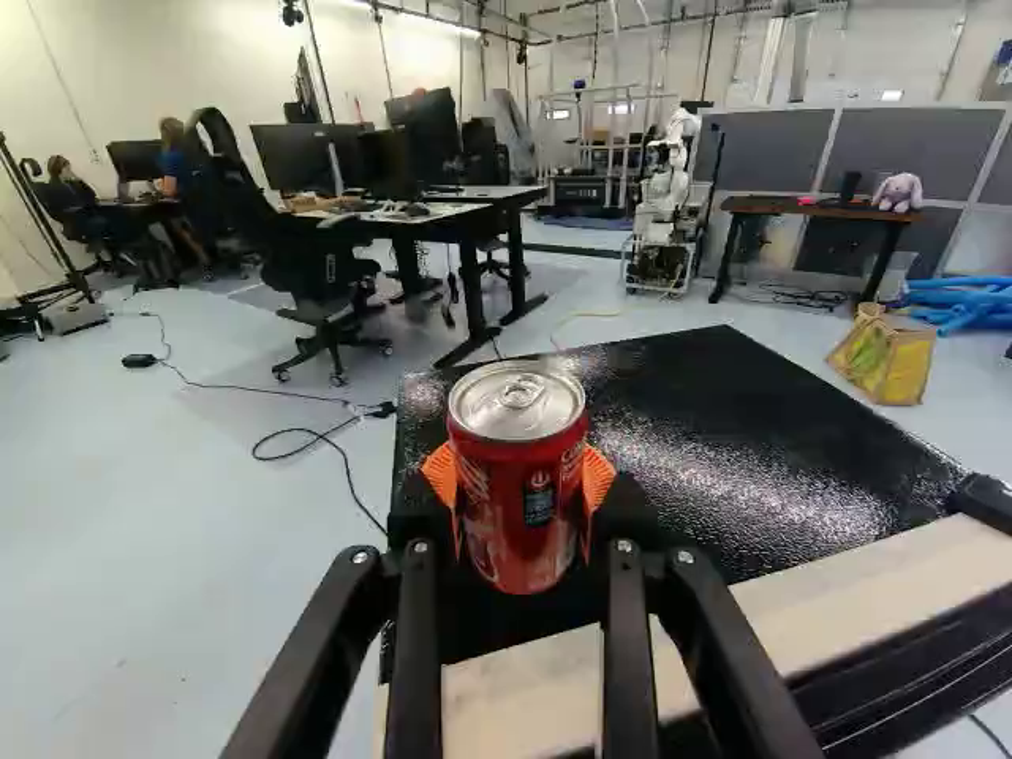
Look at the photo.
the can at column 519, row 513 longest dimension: 11.4 centimeters
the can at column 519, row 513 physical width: 5.1 centimeters
